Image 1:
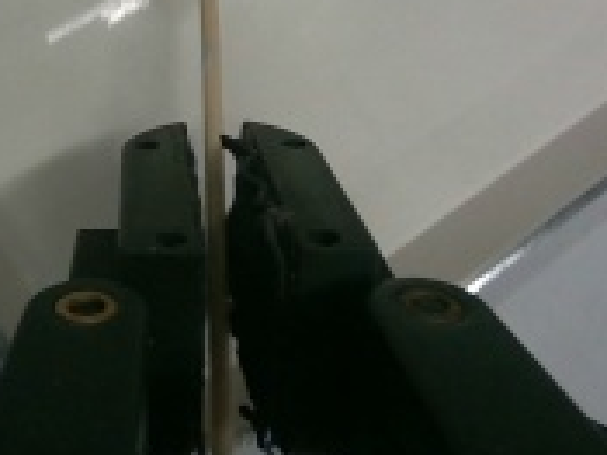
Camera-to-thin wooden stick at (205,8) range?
It's roughly 10.6 centimetres from the lens.
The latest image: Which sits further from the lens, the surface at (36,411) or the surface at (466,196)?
The farther one is the surface at (466,196).
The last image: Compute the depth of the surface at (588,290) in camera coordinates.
I'd say 14.4 centimetres.
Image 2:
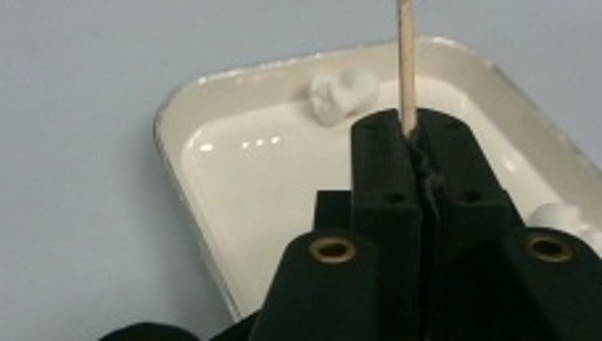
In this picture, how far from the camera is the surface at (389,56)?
The surface at (389,56) sits about 25.1 centimetres away.
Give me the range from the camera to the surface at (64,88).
Roughly 23.0 centimetres from the viewpoint.
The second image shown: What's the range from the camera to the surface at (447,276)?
Approximately 7.7 centimetres.
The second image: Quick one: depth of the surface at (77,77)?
Close to 23.5 centimetres.
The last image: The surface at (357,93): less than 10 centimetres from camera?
no
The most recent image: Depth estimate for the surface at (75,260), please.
The depth is 18.4 centimetres.
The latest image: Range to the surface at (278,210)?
The depth is 20.4 centimetres.
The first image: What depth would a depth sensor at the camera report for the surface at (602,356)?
Somewhere near 14.2 centimetres.
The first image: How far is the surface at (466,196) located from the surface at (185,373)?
7.7 centimetres
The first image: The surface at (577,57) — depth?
Roughly 15.2 centimetres.
